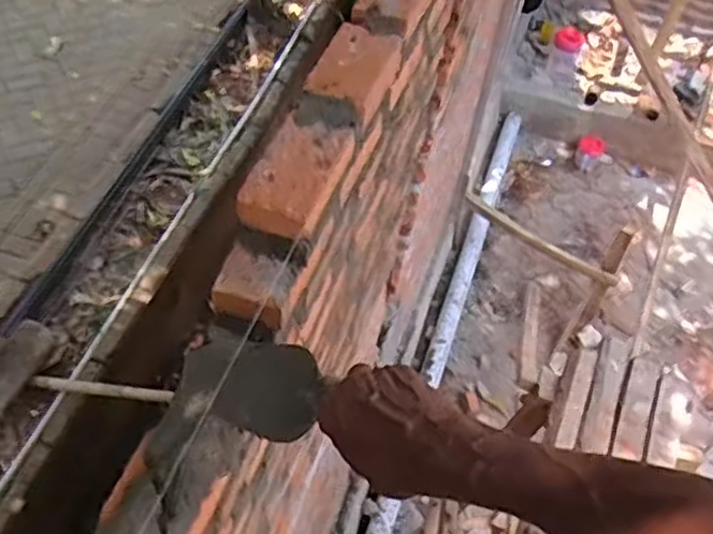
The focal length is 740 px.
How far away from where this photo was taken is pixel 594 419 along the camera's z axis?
149.1 centimetres

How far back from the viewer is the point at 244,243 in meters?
0.769

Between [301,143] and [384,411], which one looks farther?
[301,143]

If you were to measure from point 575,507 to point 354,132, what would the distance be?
0.522m

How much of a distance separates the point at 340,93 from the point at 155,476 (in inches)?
18.35

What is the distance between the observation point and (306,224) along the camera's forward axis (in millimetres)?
748

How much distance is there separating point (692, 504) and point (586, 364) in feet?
3.897

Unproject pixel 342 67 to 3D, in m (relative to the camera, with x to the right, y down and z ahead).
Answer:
(-0.017, -0.240, 0.881)

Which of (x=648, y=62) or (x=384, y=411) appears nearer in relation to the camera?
(x=384, y=411)

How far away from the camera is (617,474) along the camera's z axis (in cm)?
41.8

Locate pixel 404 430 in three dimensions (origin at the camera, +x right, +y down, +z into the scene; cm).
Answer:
(3.2, 11.0, 49.2)

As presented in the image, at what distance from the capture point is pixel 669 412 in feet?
4.877

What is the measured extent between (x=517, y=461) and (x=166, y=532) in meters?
0.341

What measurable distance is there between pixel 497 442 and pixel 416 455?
54 millimetres

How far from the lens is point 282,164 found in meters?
0.770

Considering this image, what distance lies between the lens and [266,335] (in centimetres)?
76.3

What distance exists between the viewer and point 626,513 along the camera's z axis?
0.401 m

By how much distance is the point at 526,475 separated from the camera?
0.435 metres

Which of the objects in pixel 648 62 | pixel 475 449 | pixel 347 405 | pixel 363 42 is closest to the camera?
pixel 475 449

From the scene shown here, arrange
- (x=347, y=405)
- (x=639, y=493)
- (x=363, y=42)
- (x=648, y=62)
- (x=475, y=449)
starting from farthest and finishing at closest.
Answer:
(x=648, y=62), (x=363, y=42), (x=347, y=405), (x=475, y=449), (x=639, y=493)

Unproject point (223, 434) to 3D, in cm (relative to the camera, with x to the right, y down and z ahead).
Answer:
(-12.4, 15.8, 69.0)

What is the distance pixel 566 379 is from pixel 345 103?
94.7 cm
